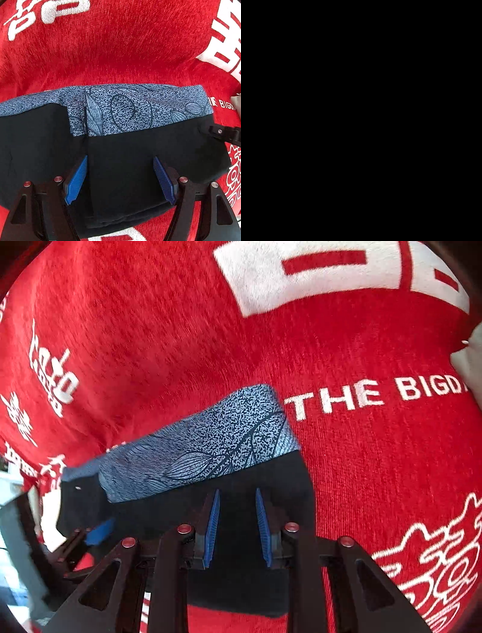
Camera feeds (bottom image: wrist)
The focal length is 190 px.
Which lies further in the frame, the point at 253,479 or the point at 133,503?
the point at 133,503

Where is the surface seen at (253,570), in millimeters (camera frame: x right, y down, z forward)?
(11, 87, 105)

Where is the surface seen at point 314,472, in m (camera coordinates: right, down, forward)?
(0.055, 0.020, 0.124)

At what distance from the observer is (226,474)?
0.463 ft

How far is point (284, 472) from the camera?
0.121 metres

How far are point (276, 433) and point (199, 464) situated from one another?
0.219ft

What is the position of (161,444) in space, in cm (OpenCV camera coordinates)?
(-7.6, 0.0, 17.6)

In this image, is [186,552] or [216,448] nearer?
[186,552]

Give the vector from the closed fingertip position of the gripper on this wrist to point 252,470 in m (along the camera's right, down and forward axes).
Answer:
(0.010, -0.018, 0.003)

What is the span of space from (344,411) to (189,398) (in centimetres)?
14.9

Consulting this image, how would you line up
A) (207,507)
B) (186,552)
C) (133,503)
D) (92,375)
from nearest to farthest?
(186,552) < (207,507) < (92,375) < (133,503)

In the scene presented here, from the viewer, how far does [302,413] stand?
14.0 centimetres

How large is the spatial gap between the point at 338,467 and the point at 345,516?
36mm

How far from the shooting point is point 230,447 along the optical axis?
0.140 meters

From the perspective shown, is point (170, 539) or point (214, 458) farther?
point (214, 458)

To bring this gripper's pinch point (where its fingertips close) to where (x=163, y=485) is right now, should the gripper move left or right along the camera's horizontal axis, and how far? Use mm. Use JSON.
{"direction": "left", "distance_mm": 72}

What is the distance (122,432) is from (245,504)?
22.4 centimetres

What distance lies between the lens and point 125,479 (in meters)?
0.168

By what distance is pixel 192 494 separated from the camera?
0.152 m

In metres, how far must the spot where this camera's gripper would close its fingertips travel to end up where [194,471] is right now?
0.045

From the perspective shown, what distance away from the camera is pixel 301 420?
0.138 meters

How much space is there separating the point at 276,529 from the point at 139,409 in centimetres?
20.6

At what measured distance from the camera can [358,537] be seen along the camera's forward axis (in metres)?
0.096

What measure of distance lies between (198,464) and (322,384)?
0.404 ft

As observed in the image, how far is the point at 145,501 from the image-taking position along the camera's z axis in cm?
17.7

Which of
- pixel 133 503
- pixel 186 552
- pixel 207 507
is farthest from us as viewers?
pixel 133 503

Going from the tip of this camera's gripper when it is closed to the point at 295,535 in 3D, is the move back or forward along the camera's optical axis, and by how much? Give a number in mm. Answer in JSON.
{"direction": "back", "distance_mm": 57}
